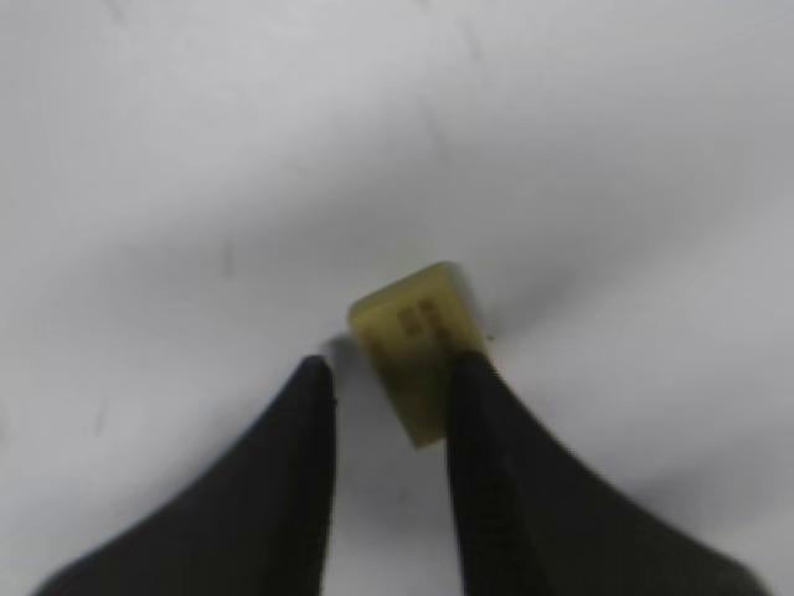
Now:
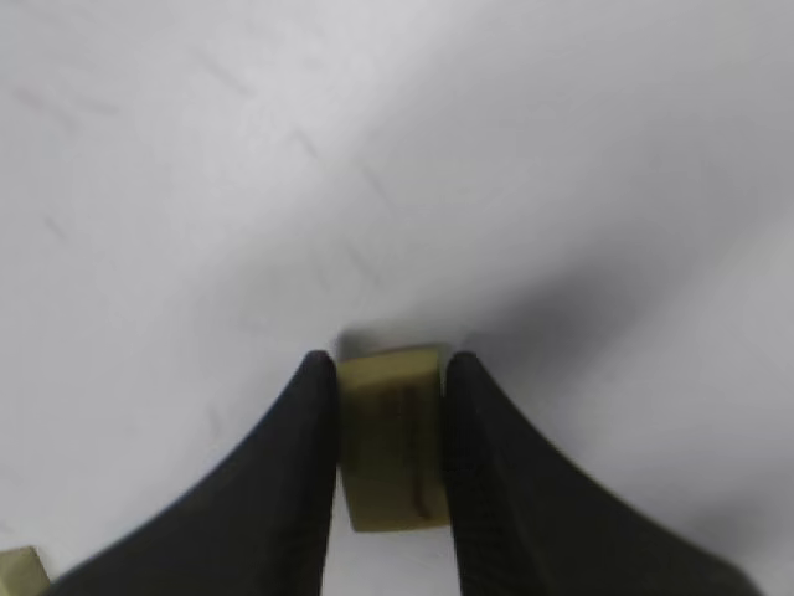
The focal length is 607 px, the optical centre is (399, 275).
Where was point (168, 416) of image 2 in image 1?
[203, 231]
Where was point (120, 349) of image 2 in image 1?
[170, 136]
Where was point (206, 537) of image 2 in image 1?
on the gripper
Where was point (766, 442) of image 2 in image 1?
out of view
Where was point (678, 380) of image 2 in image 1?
[761, 325]
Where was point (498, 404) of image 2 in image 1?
on the gripper
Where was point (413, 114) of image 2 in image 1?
out of view
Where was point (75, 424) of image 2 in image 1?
[88, 212]
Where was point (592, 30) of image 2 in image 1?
out of view
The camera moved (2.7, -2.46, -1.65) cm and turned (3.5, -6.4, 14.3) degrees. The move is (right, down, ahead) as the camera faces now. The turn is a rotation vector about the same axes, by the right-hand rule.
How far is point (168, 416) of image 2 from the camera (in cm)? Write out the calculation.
Match in image 1: (203, 231)
Lens distortion: small
With the camera's turn undone = (203, 231) rotated by (-3.5, 6.4, -14.3) degrees = (275, 309)
Parallax in x = 275 - 168 = 107 px
Pixels from centre = 275 - 399 = -124 px
Depth = (focal length × move right - pixels from centre × move ahead) / parallax = (607 × 2.7 - (-124) × (-1.65)) / 107 = (1638.9 - 204.6) / 107 = 1434.3 / 107 = 13.4 cm
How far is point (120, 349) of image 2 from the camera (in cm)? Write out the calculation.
Match in image 1: (170, 136)
Lens distortion: small
With the camera's turn undone = (170, 136) rotated by (-3.5, 6.4, -14.3) degrees = (225, 228)
Parallax in y = 228 - 349 = -121 px
Pixels from centre = 228 - 275 = -47 px
Depth = (focal length × move down - pixels from centre × move ahead) / parallax = (607 × (-2.46) - (-47) × (-1.65)) / (-121) = (-1493.22 - 77.55) / (-121) = -1570.77 / (-121) = 13.0 cm
